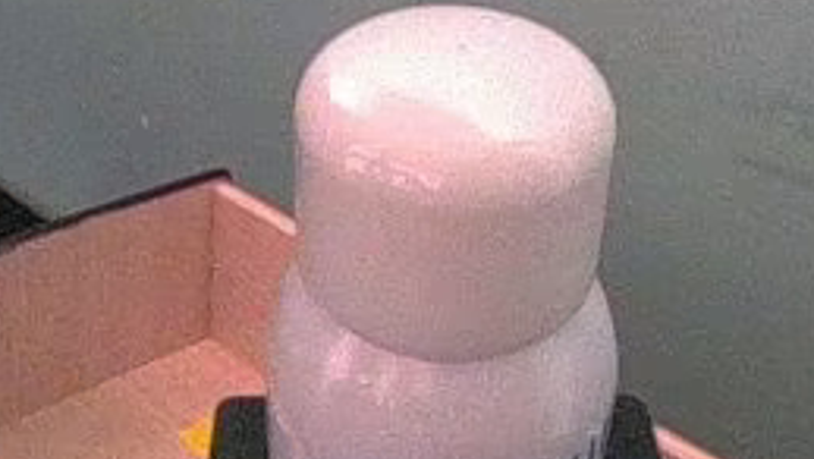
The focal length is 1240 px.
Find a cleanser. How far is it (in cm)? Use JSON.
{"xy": [441, 341], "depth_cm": 12.3}
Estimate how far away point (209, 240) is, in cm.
37.8
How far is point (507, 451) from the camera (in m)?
0.127
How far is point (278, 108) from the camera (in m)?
0.493
